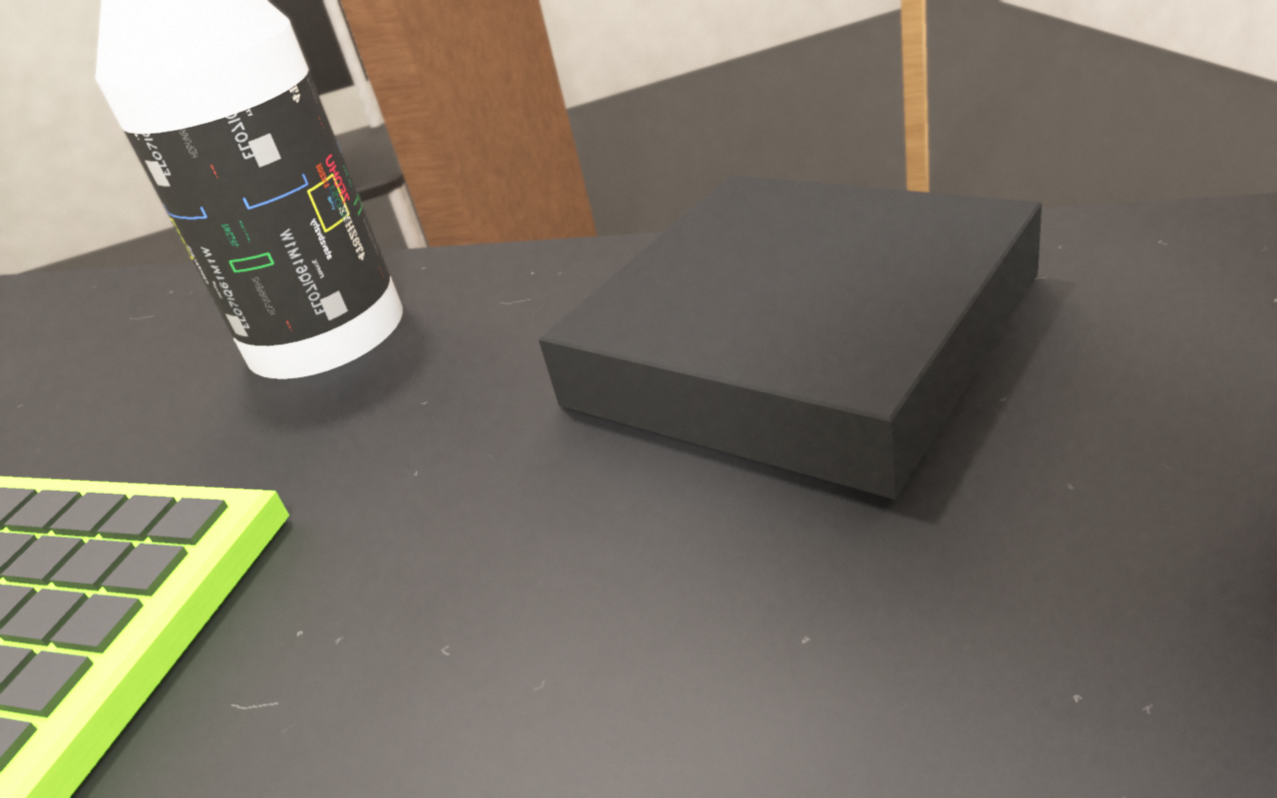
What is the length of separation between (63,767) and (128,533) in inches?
2.90

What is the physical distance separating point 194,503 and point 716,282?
0.564 feet

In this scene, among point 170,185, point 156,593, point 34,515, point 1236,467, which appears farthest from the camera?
point 170,185

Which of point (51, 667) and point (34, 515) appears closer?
point (51, 667)

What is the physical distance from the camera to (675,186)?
2.773 meters

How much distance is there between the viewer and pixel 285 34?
320 mm

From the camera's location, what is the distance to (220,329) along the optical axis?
41.1 cm

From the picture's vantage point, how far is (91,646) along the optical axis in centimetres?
24.0

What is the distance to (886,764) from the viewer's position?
0.624 feet

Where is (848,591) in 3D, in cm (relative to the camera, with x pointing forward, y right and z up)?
(22.8, 5.0, -4.6)

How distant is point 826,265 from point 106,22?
0.792 feet

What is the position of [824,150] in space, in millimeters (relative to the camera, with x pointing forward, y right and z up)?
(2770, 543, 727)

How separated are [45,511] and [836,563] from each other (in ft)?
0.785

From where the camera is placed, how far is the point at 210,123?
30.7 cm

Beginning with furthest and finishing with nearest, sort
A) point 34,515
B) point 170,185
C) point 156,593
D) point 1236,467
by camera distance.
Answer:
1. point 170,185
2. point 34,515
3. point 156,593
4. point 1236,467

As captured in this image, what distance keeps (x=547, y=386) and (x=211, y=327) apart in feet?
0.595

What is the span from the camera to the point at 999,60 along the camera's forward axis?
10.070ft

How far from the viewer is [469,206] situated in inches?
55.48

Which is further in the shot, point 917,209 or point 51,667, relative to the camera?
point 917,209

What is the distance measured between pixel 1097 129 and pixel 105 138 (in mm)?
3051

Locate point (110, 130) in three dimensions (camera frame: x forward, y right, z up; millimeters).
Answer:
(3127, -1741, 886)

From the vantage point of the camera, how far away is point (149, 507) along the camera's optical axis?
0.284 meters

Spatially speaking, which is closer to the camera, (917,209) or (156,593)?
(156,593)
